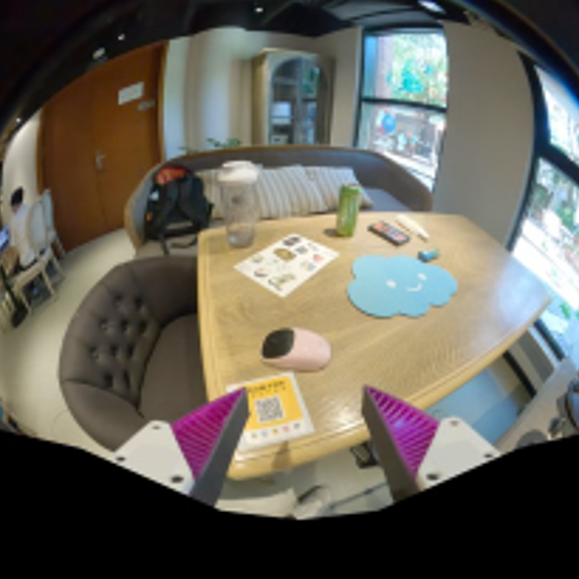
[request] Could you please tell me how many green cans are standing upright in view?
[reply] One green can
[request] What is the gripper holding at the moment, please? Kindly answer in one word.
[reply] Nothing
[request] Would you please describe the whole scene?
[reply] A wooden table stands in a seating area with a dark tufted armchair and a cushioned sofa with a backpack on it. Various items are spread over the tabletop, including a drink container, a cloud-shaped mat with a smiling face, a computer mouse and printed sheets. There is a wooden door on the left, a glass-fronted cabinet at the back and large windows on the right.
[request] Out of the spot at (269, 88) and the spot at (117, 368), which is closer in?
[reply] The spot at (117, 368)
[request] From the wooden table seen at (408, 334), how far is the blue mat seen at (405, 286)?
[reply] 142 millimeters
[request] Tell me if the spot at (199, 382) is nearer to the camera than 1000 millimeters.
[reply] Yep
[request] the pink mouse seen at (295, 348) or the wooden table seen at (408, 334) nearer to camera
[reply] The pink mouse
